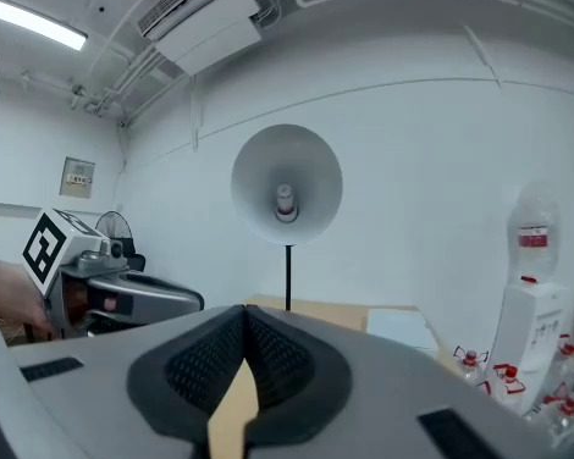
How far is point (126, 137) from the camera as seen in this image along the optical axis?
2106mm

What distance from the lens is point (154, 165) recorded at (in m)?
1.773

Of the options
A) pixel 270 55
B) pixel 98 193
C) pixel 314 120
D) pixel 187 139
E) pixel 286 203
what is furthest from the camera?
pixel 98 193

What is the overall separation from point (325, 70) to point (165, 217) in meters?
1.998

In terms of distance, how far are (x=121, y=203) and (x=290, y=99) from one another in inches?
107.24

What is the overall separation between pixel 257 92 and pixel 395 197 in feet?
4.371

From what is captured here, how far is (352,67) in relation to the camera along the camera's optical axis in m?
1.062

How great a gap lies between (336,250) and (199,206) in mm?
1170

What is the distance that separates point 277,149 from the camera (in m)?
0.229

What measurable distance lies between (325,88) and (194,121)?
128.3cm

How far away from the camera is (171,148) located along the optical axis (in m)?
1.668

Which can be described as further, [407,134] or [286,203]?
[407,134]

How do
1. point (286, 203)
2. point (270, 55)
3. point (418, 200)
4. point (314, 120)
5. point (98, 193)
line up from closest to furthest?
point (286, 203) → point (418, 200) → point (314, 120) → point (270, 55) → point (98, 193)

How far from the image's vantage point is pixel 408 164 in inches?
38.44

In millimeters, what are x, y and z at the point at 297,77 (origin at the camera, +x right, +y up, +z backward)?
(131, 1182, -1202)

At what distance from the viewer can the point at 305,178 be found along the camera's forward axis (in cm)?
27.1

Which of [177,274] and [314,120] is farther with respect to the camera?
[177,274]

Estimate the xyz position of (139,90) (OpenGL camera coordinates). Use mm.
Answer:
(-1922, 1910, -1606)

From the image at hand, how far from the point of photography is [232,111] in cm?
139.9

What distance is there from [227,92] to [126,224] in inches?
68.15

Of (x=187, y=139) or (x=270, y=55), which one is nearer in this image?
(x=270, y=55)

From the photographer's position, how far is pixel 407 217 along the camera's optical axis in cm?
98.4

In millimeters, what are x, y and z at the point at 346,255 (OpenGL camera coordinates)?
(350, -155, -1093)
